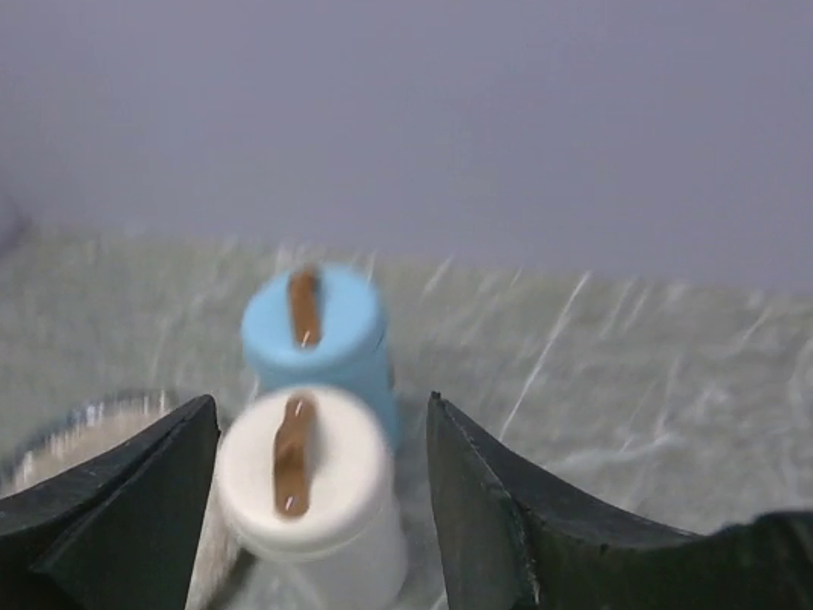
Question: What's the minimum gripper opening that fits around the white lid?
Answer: About 10.4 centimeters.

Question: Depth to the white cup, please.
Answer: About 34.1 centimeters.

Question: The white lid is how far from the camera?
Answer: About 35.0 centimeters.

